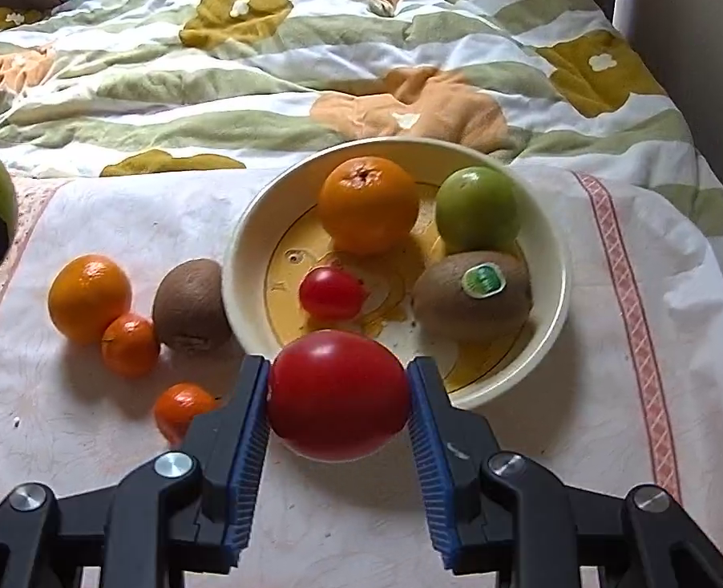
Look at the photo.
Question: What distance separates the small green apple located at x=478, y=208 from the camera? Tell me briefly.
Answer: It's about 0.267 m away.

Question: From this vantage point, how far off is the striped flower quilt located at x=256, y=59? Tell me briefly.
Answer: Somewhere near 0.772 m.

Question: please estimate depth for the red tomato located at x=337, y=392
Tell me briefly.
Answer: 0.106 m or so.

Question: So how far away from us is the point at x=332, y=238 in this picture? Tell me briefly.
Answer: Approximately 0.296 m.

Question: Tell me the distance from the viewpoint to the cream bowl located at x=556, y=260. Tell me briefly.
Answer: It's roughly 0.268 m from the lens.

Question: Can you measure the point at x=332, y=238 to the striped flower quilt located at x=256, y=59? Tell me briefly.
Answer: Roughly 0.626 m.

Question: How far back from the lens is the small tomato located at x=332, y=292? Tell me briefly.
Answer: The depth is 0.269 m.

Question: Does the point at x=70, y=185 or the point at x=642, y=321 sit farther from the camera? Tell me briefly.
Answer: The point at x=70, y=185.

